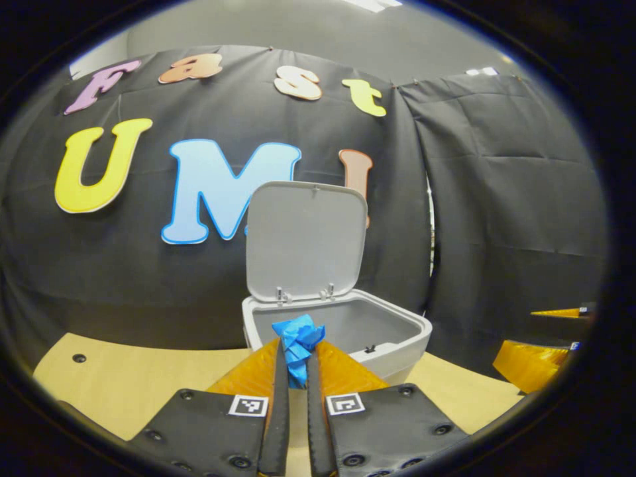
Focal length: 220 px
How far off is point (256, 334) from the blue crumpled paper seen at (298, 338)? Measure in cm. Leave out the unit.
11.1

Point (324, 156) to point (220, 295), how far? Measure in cm. Leave out the unit.
63.9

Judging from the image, how far is point (277, 211) from point (148, 366)? Measure in cm. Leave out the unit.
57.7

